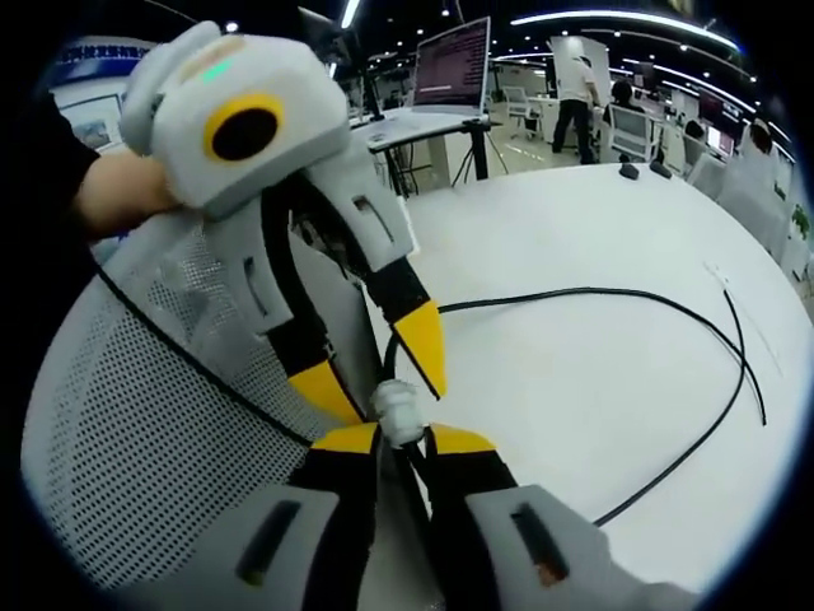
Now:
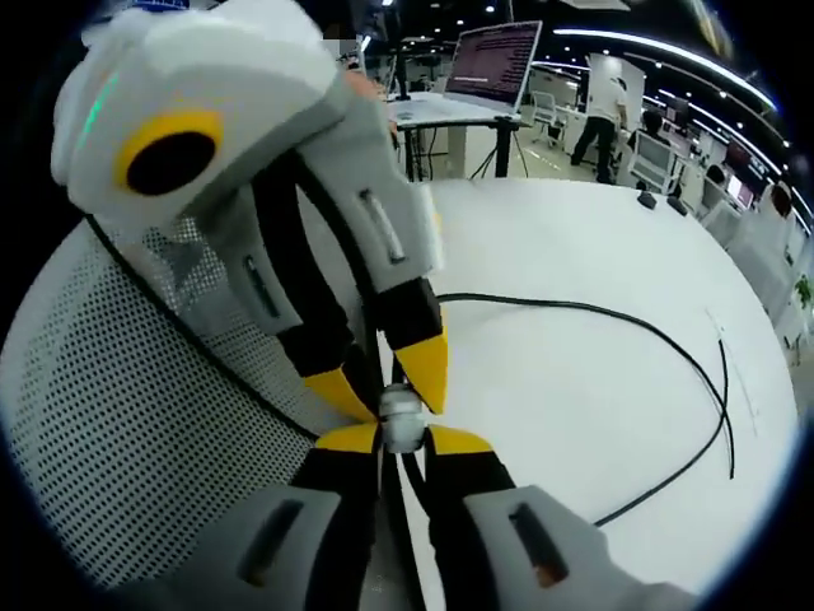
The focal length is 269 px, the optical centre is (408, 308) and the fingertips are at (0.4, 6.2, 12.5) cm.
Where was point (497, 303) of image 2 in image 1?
[493, 304]
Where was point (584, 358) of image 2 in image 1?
[588, 340]
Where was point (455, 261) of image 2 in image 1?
[447, 271]
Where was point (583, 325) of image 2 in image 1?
[583, 308]
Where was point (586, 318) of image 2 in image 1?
[585, 301]
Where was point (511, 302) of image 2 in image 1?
[507, 300]
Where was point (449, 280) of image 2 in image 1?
[443, 290]
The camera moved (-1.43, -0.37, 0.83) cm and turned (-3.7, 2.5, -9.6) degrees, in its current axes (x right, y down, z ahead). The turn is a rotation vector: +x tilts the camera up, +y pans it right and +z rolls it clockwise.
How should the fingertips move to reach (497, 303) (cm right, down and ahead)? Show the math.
Same point in image 1: (493, 304)
Lens distortion: small
Corrected for the turn = (493, 304) rotated by (3.7, -2.5, 9.6) degrees = (481, 300)
Parallax in x = 481 − 497 = -16 px
Pixels from centre = 481 − 408 = 73 px
Depth = (focal length × move right − pixels from centre × move ahead) ÷ parallax = (269 × (-1.43) − 73 × 0.83) ÷ (-16) = (-384.67 − 60.59) ÷ (-16) = -445.26 ÷ (-16) = 27.8 cm
Right of the camera ≈ 9.7 cm
Down from the camera ≈ -0.5 cm
Offset = (right, down, depth) − fingertips = (9.7, -0.5, 27.8) − (0.4, 6.2, 12.5) = (9.3, -6.7, 15.3) cm
Between the fingers? no
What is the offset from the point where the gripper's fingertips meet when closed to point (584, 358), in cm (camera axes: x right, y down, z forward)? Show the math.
Same point in image 1: (588, 340)
Lens distortion: too large to triangulate
Depth by eye ≈ 23.4 cm
Right of the camera ≈ 18.4 cm
Down from the camera ≈ 5.2 cm
Offset = (right, down, depth) − fingertips = (18.4, 5.2, 23.4) − (0.4, 6.2, 12.5) = (18.0, -1.0, 10.9) cm
Between the fingers? no
